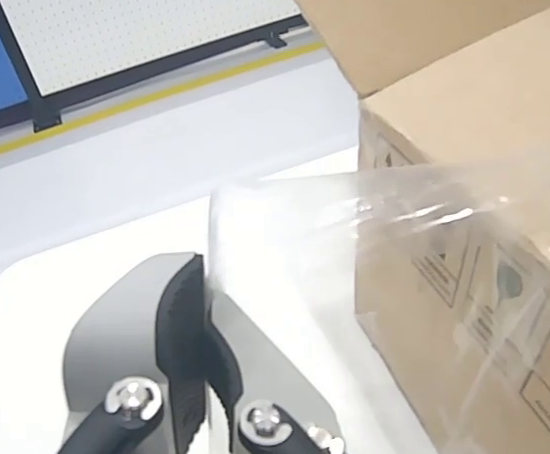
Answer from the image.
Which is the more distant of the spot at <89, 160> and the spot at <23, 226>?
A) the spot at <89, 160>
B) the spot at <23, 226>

A)

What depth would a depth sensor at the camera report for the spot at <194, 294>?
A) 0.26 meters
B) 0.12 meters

B)

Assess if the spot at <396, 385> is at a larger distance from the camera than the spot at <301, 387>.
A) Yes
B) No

A)

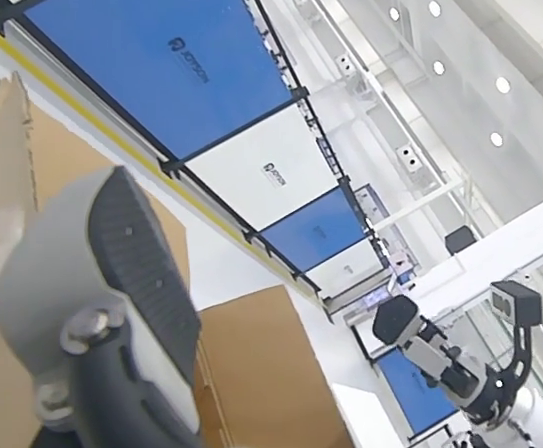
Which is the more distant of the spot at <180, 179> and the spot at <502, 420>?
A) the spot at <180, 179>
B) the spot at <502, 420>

A)

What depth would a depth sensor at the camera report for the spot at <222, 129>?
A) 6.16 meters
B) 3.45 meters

B)

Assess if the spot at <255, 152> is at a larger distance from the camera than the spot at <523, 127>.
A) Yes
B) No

B)

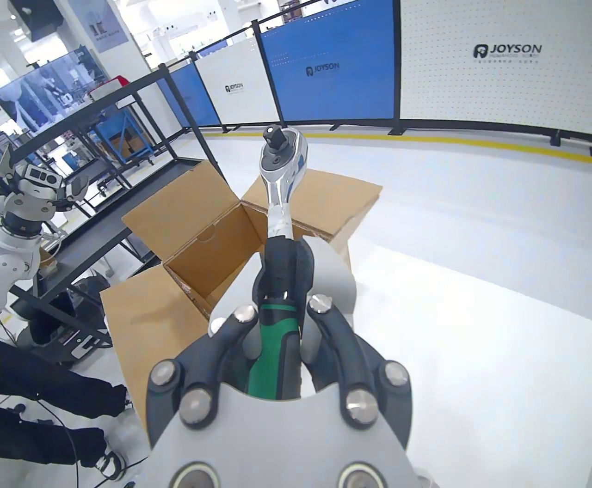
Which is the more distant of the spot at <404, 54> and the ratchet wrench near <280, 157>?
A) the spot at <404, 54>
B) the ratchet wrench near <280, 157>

A)

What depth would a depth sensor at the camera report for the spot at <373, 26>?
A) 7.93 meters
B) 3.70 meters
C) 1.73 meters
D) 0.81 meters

C)

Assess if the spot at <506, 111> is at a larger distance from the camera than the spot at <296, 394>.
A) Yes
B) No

A)

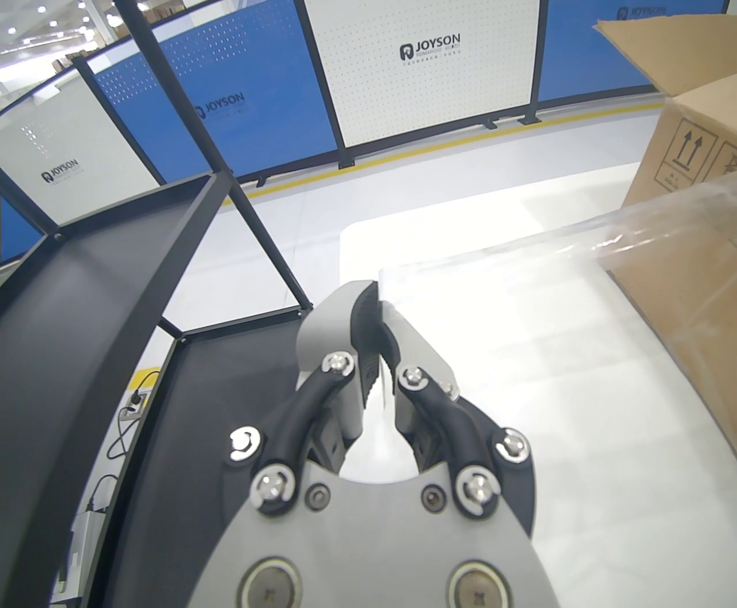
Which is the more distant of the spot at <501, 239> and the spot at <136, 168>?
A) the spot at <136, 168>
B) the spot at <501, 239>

A)

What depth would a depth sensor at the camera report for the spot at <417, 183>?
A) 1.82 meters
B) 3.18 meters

A)

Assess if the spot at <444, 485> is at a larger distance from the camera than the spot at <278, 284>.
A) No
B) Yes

A)

